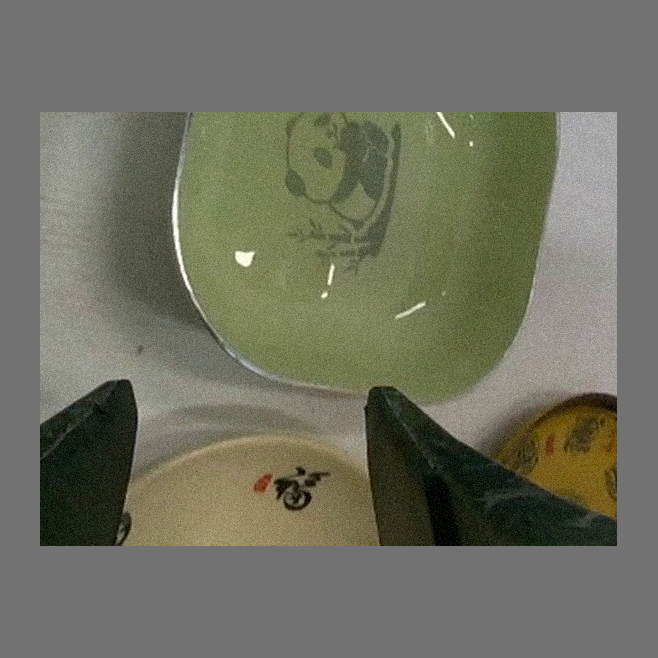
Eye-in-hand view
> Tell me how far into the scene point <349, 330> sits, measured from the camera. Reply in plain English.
The distance from the camera to point <349, 330> comes out to 24.9 centimetres.
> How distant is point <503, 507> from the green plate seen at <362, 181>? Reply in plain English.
The distance of the green plate seen at <362, 181> from point <503, 507> is about 18.1 centimetres.
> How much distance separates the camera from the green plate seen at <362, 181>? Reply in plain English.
The estimated depth of the green plate seen at <362, 181> from the camera is 24.6 centimetres.
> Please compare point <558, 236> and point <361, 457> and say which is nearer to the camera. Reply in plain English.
Looking at point <558, 236> and point <361, 457>, what sits nearer the lens is point <361, 457>.
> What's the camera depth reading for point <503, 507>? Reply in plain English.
The estimated depth of point <503, 507> from the camera is 8.2 centimetres.
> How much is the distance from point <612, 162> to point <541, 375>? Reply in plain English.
The real-world distance between point <612, 162> and point <541, 375> is approximately 11.0 centimetres.
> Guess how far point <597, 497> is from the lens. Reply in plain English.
The depth of point <597, 497> is 34.0 centimetres.
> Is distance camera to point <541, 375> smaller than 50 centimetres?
yep
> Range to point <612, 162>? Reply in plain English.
The camera is separated from point <612, 162> by 33.2 centimetres.
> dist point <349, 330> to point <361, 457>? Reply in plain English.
Point <349, 330> and point <361, 457> sit about 4.9 centimetres from each other.
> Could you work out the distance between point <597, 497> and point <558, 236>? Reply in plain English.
A straight line from point <597, 497> to point <558, 236> would be 13.0 centimetres long.
